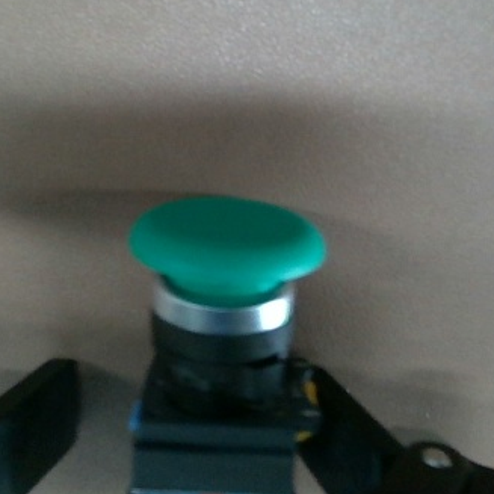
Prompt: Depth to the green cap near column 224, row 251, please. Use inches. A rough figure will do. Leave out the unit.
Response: 4

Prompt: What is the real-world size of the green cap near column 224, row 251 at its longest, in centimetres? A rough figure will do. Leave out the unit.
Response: 4

